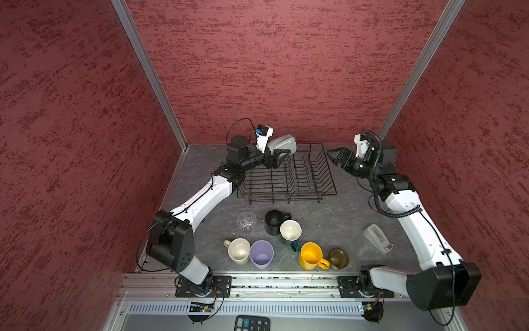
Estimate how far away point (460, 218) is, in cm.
71.2
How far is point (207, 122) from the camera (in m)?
1.14
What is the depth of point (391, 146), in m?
0.57
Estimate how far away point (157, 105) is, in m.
0.99
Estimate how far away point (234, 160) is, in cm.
62.3
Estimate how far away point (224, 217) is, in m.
0.94
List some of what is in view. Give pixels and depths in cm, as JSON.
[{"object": "clear glass cup", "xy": [246, 222], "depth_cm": 91.5}]
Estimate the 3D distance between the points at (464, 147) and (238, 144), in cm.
78.5
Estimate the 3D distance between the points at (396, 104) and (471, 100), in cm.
36.4
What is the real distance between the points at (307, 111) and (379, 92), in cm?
36.4
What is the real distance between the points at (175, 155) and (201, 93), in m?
0.42
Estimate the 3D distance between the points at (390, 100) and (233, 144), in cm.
89.9
